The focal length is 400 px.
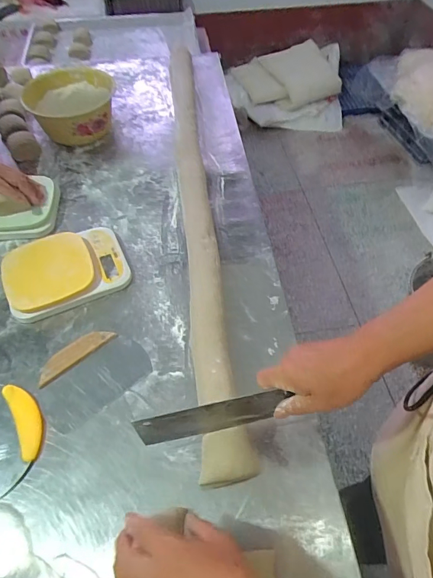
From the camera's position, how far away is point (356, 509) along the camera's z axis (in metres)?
0.910

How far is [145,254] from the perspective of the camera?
2.390 ft

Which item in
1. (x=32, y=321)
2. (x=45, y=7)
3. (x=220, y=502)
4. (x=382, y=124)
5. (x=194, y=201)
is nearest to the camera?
(x=220, y=502)

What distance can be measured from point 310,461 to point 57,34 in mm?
1673

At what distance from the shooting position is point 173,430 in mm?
476

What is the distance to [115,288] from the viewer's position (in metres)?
0.673

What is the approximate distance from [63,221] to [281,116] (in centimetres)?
172.2

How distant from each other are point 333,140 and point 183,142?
160.0 centimetres

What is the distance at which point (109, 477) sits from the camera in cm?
51.3

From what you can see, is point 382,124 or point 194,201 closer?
point 194,201

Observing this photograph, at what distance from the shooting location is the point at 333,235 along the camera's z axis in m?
1.743

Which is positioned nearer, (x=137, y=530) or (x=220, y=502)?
(x=137, y=530)

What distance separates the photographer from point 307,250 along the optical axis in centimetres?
169.8

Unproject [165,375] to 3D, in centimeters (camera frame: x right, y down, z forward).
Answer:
(-7.4, 12.6, 58.7)

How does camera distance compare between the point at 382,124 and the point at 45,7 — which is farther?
the point at 382,124

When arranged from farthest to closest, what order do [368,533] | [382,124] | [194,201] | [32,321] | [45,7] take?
[382,124] → [45,7] → [368,533] → [194,201] → [32,321]

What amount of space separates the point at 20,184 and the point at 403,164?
1.880 m

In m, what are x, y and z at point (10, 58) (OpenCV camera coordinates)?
(-1.067, -1.189, 2.076)

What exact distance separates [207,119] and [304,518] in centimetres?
85.0

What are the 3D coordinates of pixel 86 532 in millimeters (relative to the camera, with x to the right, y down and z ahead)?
(-156, 293, 483)

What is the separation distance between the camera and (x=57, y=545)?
475mm

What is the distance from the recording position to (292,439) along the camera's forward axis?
21.21 inches

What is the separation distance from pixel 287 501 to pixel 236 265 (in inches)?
14.54
